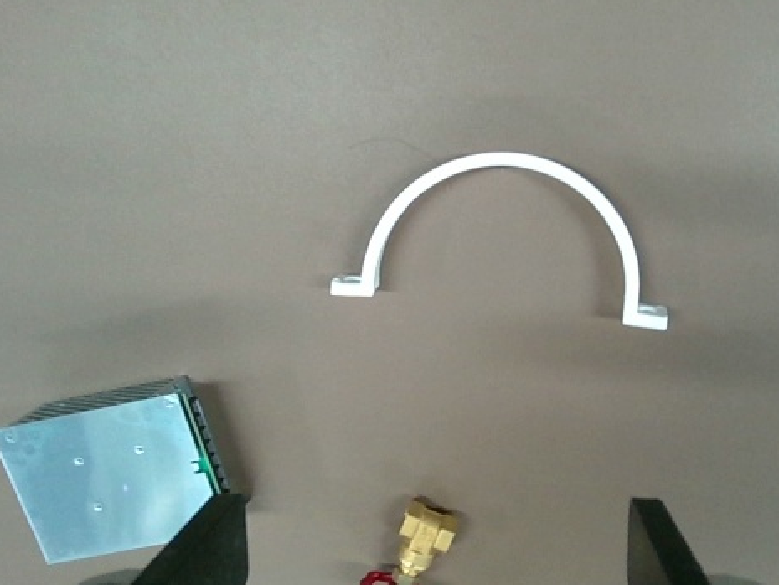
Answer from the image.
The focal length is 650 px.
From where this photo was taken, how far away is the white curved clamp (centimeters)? Around 37.2 centimetres
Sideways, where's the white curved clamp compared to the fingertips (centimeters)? Right 10.1 centimetres
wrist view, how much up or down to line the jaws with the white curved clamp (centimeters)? Up 2.8 centimetres
